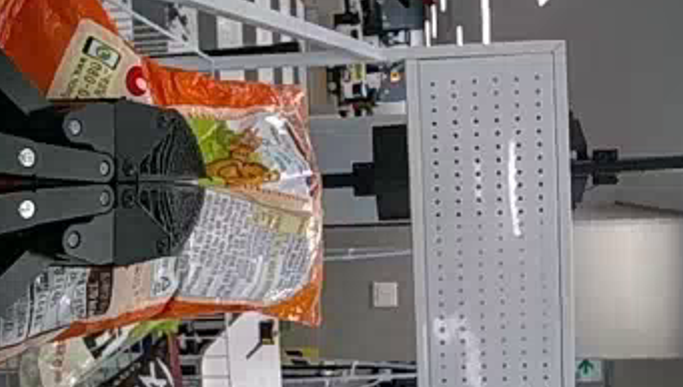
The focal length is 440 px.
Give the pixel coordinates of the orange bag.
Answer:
[247, 245]

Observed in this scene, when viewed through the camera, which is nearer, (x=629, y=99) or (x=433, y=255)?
(x=433, y=255)

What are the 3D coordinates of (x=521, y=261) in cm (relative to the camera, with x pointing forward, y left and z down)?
(53.4, -22.4, 8.4)

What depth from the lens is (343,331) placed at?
2.233m

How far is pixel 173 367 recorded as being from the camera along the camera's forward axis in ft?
1.729

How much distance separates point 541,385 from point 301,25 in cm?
51.4

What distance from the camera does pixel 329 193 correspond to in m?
2.218

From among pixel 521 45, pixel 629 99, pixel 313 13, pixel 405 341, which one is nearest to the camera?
pixel 521 45

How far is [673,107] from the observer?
2186mm

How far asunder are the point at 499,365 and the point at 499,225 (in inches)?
6.97

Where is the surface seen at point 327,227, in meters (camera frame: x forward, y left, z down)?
(2.233, 0.071, 0.173)

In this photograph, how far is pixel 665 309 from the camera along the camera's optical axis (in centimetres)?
203.4

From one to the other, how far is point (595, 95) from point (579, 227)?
1.363 meters

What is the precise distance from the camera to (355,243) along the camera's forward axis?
2.236 meters

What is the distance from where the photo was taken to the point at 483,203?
0.533 m

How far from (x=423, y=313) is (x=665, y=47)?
253.9cm

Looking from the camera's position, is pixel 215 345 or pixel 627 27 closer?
pixel 215 345

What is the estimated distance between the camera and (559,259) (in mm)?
528
